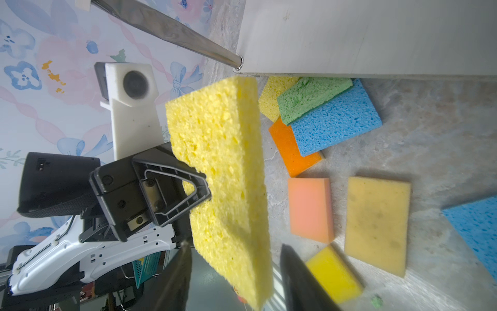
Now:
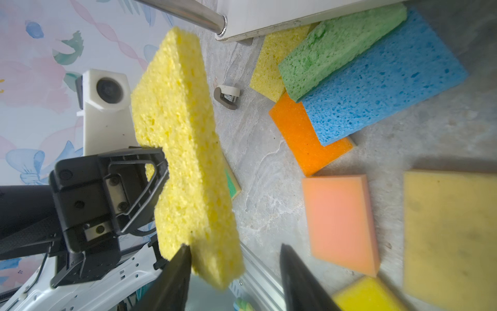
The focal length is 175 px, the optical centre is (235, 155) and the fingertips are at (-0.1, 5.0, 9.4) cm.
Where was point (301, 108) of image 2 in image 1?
[290, 129]
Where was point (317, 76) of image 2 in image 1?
[300, 111]
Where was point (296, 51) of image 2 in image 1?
[289, 91]
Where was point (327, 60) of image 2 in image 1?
[307, 102]
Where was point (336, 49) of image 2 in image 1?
[313, 96]
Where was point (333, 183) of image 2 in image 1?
[307, 183]
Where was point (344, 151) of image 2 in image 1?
[316, 161]
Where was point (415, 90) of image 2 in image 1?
[356, 127]
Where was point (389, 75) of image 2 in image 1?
[343, 116]
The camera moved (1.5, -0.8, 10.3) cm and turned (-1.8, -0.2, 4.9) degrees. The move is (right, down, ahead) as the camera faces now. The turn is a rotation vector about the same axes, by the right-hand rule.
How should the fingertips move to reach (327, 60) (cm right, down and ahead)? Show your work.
Match in image 1: (307, 102)
Lens distortion: small
With the camera's turn undone = (307, 102) rotated by (1.8, 0.2, -4.9) degrees = (303, 90)
Parallax in y = 90 − 60 = 30 px
Pixels from centre = 90 − 155 = -65 px
Depth = (focal length × move down − pixels from centre × move ahead) / parallax = (175 × (-0.8) − (-65) × 10.3) / 30 = (-140 − (-669.5)) / 30 = 529.5 / 30 = 17.6 cm
Right of the camera ≈ 9.3 cm
Down from the camera ≈ -8.9 cm
Offset = (right, down, depth) − fingertips = (9.3, -8.9, 17.6) − (-0.1, 5.0, 9.4) = (9.4, -13.9, 8.2) cm
Between the fingers? no
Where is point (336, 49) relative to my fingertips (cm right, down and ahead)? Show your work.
Match in image 1: (313, 96)
Lens distortion: small
With the camera's turn undone = (313, 96) rotated by (1.8, 0.2, -4.9) degrees = (309, 83)
Parallax in y = 83 − 49 = 34 px
Pixels from centre = 83 − 155 = -72 px
Depth = (focal length × move down − pixels from centre × move ahead) / parallax = (175 × (-0.8) − (-72) × 10.3) / 34 = (-140 − (-741.6)) / 34 = 601.6 / 34 = 17.7 cm
Right of the camera ≈ 10.4 cm
Down from the camera ≈ -10.1 cm
Offset = (right, down, depth) − fingertips = (10.4, -10.1, 17.7) − (-0.1, 5.0, 9.4) = (10.5, -15.1, 8.3) cm
Between the fingers? no
